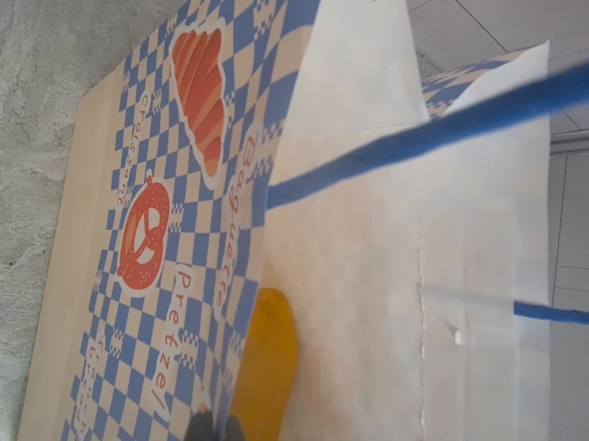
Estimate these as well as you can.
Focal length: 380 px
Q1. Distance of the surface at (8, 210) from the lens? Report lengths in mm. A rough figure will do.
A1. It's 255 mm away.

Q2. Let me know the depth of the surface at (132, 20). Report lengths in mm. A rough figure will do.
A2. Maybe 308 mm.

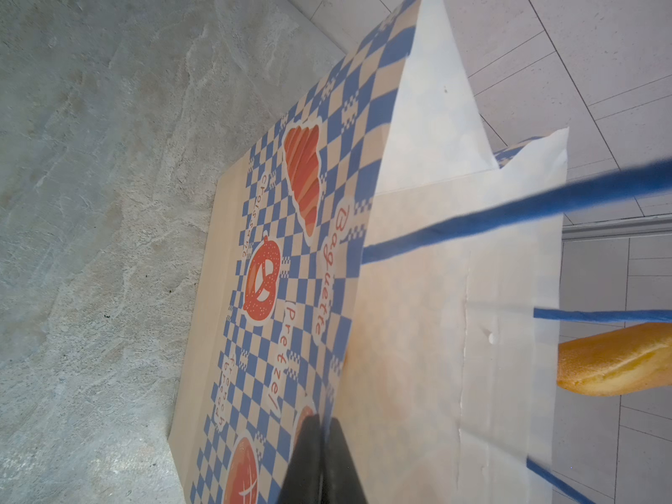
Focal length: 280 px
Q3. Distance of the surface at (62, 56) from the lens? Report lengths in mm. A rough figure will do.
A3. It's 241 mm away.

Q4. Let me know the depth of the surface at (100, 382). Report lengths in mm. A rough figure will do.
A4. Maybe 248 mm.

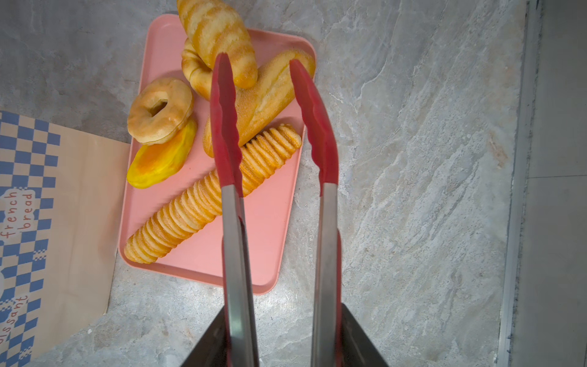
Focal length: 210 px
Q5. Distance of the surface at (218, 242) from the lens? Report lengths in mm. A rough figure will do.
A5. It's 342 mm away.

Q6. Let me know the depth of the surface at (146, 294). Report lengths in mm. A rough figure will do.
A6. Maybe 356 mm.

